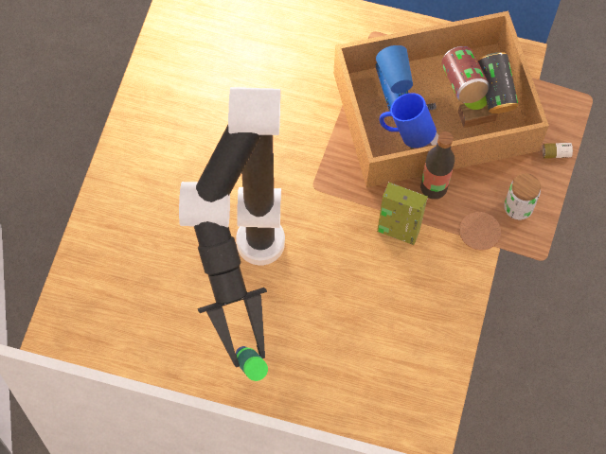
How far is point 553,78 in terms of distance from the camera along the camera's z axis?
158.00 inches

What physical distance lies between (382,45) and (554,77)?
118.7 centimetres

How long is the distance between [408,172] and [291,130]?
28.6 centimetres

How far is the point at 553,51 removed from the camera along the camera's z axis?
405.3 cm

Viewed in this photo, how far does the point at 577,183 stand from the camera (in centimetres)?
387.2

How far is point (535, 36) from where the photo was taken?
3379mm

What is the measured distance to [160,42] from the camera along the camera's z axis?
3.089 m

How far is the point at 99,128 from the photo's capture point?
3923mm

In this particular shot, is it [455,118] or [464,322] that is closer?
[464,322]

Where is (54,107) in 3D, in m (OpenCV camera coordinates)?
(-0.736, -0.355, 3.950)

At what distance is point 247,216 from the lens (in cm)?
268.2

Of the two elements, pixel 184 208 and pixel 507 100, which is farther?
pixel 507 100

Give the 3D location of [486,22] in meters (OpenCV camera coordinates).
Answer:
(0.411, -0.460, 2.995)

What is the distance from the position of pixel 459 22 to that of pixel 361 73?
0.830ft

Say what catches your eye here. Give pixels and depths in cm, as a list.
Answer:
- can [499, 82]: 289.1 cm
- jar [522, 196]: 281.7 cm

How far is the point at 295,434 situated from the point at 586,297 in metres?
1.455

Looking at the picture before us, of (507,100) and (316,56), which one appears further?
(316,56)

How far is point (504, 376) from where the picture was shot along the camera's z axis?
3629mm
